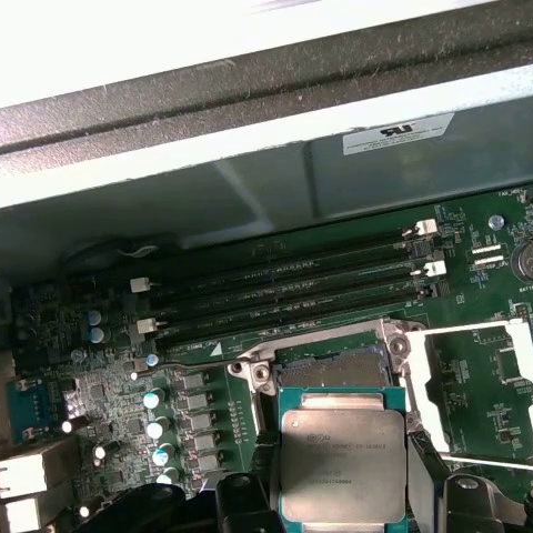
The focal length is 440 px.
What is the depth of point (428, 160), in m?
0.157
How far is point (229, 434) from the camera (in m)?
0.225
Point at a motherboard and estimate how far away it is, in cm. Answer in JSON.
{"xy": [159, 358], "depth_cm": 22.8}
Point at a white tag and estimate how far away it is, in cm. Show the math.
Position in the image: (432, 127)
Edge pixels: (343, 145), (448, 123)
Size in pixels = √((448 - 343)² + (145 - 123)²) = 107 px
True size ≈ 3.0 cm
Depth = focal length × true size / size in pixels = 440 × 3.0 / 107 = 12.3 cm
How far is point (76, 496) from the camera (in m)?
0.224
